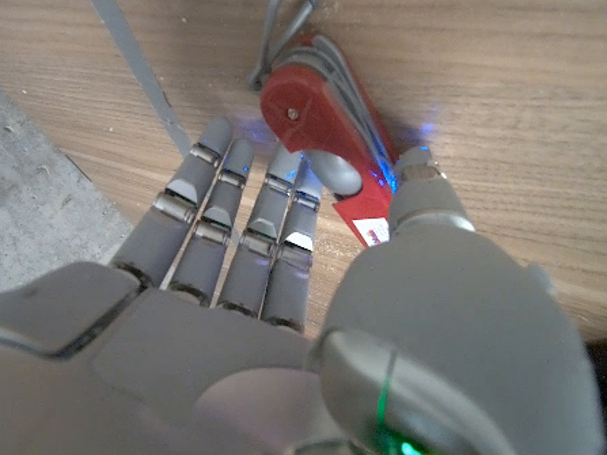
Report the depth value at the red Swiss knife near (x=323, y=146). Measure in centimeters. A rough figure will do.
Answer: 13
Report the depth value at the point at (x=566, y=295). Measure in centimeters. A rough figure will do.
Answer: 19
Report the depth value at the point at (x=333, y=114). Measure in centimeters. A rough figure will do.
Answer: 12
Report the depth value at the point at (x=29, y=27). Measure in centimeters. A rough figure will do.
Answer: 18
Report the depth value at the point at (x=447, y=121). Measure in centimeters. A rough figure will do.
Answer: 13
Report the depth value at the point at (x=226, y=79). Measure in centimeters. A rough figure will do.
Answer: 16
